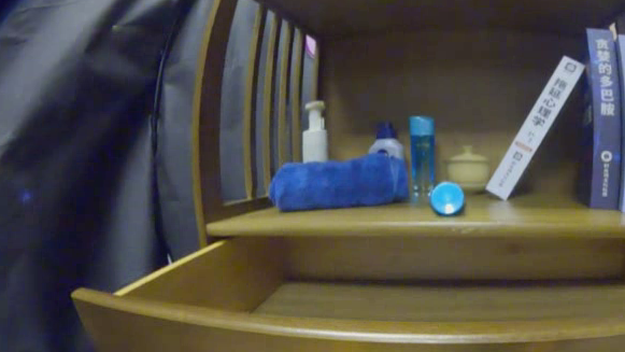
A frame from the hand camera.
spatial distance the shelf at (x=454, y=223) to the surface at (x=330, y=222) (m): 0.117
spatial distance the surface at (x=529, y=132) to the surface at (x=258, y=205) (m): 0.373
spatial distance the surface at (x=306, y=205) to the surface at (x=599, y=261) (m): 0.390
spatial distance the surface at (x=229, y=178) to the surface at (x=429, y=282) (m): 0.520
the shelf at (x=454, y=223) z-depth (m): 0.278
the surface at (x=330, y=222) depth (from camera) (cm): 33.5
